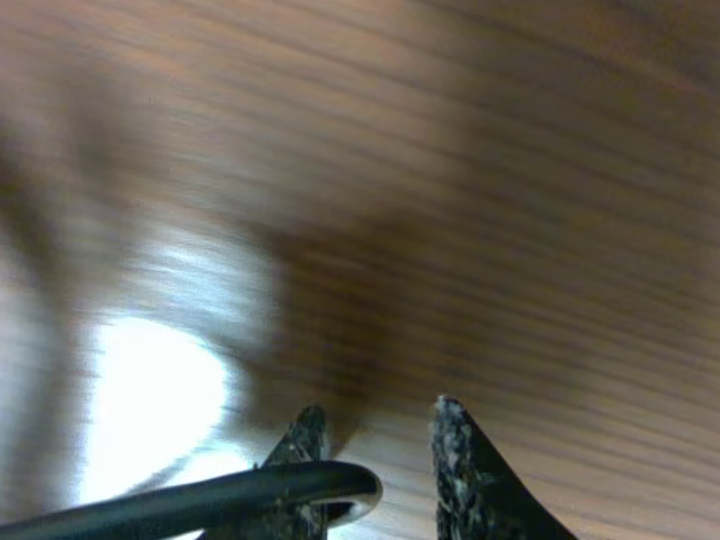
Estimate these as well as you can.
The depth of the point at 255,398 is 10.5 cm.
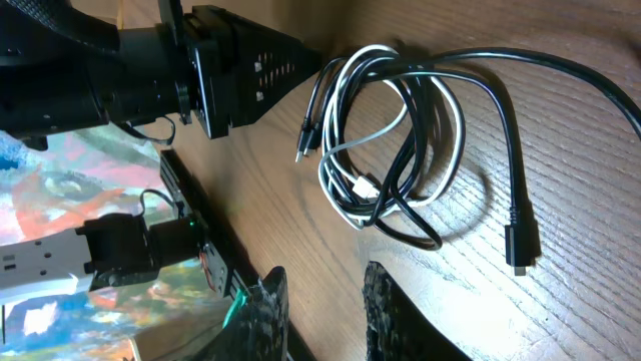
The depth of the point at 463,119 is 18.4 cm.
